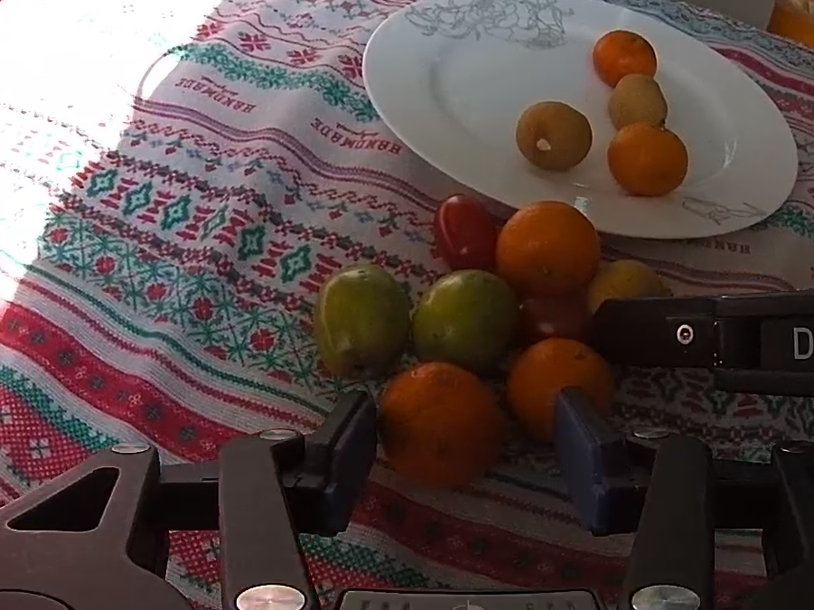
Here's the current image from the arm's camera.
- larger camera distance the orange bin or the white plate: the orange bin
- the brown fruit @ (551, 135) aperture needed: 1.2 in
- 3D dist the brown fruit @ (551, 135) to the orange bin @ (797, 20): 25.8 in
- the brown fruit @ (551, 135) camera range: 9.8 in
